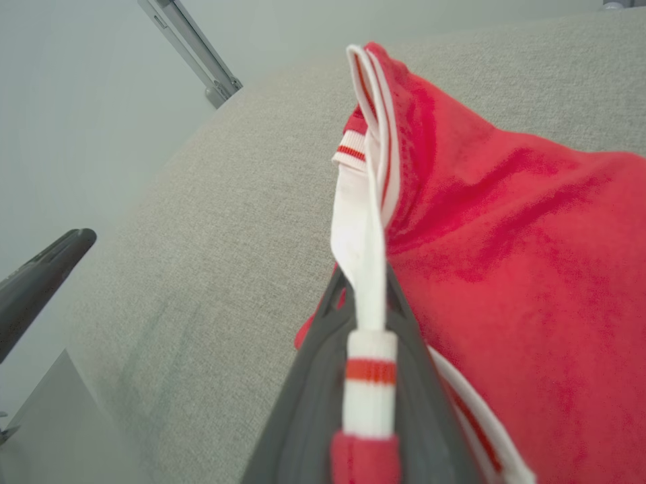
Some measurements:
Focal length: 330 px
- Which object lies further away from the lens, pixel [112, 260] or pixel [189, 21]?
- pixel [189, 21]
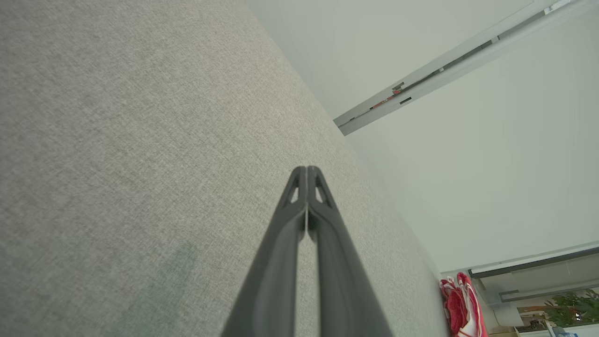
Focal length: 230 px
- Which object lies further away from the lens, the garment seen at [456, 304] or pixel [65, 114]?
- the garment seen at [456, 304]
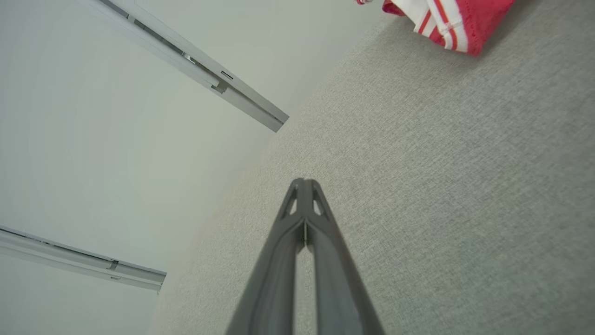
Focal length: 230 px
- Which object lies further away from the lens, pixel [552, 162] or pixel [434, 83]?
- pixel [434, 83]
